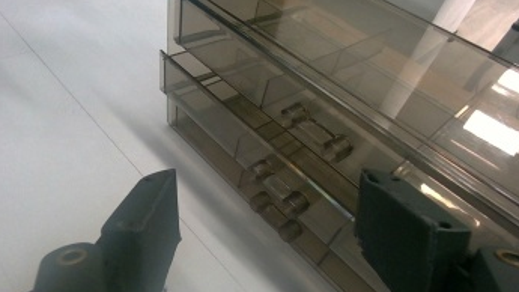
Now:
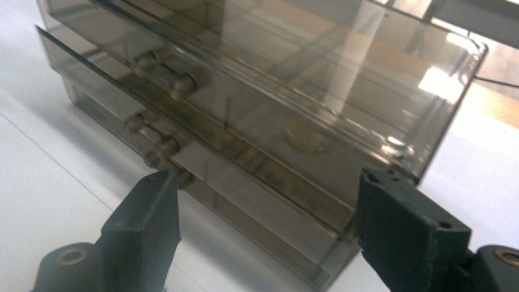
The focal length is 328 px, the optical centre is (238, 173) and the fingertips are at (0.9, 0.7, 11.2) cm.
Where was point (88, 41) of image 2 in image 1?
[205, 65]
